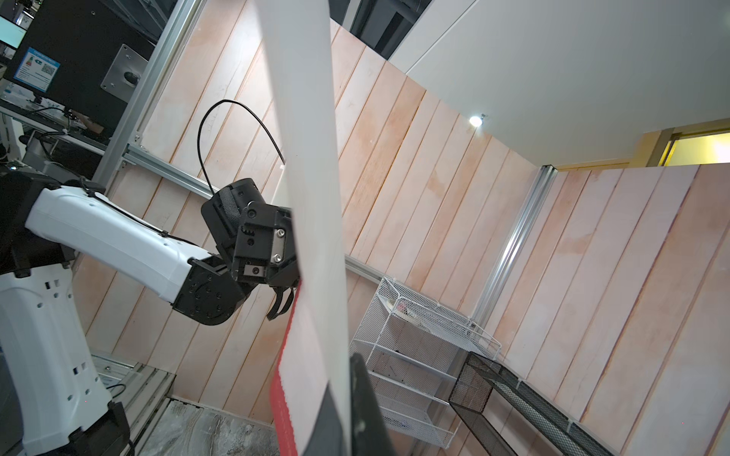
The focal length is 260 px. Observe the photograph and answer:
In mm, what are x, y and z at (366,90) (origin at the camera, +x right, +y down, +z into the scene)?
(42, -326, 665)

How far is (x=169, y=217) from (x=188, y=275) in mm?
360

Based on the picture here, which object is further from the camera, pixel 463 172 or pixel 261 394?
pixel 463 172

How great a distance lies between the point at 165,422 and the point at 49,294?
36.6 cm

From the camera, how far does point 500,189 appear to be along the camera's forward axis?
77.3 cm

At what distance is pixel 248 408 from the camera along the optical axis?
0.659 m

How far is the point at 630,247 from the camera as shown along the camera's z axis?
53.9cm

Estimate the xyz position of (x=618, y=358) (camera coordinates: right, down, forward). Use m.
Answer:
(0.517, 0.240, 0.491)

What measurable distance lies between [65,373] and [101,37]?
62.4cm

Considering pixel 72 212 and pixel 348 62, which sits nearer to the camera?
pixel 72 212

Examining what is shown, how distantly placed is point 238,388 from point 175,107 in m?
0.644

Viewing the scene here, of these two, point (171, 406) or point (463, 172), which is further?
point (463, 172)

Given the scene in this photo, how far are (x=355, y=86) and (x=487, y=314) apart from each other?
711mm

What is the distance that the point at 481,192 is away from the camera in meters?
0.760

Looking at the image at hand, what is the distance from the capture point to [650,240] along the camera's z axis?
20.25 inches

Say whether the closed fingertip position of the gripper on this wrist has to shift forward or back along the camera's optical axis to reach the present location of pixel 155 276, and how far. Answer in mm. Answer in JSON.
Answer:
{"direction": "forward", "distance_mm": 195}

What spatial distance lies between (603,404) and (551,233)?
0.368 m

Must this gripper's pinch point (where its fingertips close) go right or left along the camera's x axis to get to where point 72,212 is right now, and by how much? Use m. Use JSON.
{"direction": "left", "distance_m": 0.306}

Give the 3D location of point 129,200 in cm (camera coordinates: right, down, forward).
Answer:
(-47.3, -4.7, 54.6)

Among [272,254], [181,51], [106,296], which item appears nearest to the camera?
[272,254]

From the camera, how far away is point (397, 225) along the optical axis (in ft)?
2.316

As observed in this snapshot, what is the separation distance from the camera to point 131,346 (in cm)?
60.1

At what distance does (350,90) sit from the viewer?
25.80 inches

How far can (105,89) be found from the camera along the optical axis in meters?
0.578

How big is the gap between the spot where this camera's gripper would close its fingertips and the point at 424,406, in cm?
77.7

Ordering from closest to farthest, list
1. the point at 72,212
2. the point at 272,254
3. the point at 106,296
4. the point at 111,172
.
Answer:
the point at 272,254, the point at 72,212, the point at 111,172, the point at 106,296

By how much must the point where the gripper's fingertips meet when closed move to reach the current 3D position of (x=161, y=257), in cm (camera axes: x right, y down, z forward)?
(-21.6, -1.5, 19.5)
